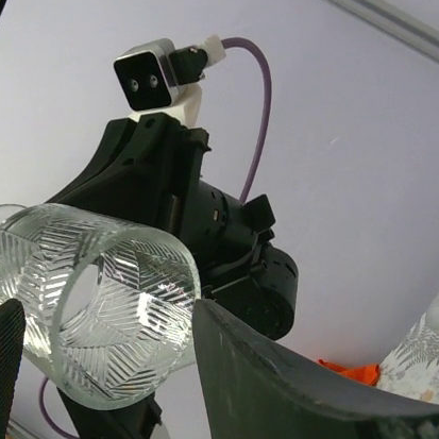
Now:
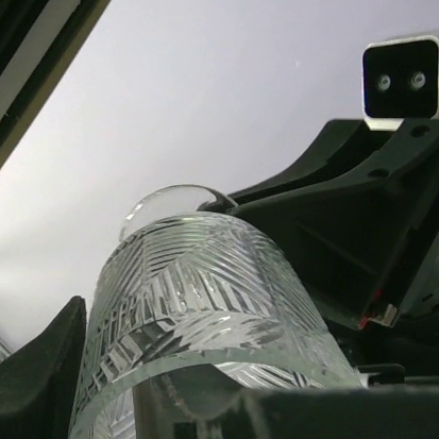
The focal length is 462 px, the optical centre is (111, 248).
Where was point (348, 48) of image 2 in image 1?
hidden
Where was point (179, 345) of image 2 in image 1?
moved
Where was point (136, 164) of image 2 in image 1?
[45, 176]
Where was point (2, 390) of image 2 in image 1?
on the gripper
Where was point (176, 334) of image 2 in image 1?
moved
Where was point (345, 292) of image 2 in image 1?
moved
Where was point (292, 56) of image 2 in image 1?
hidden
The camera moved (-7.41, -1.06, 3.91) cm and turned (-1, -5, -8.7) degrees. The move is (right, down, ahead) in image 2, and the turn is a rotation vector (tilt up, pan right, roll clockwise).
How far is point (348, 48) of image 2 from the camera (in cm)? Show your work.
Match in image 1: hidden, so can't triangulate
Depth: about 73.2 cm
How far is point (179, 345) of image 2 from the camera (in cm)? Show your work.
Match in image 1: it moved, so can't triangulate
Depth: about 9.0 cm
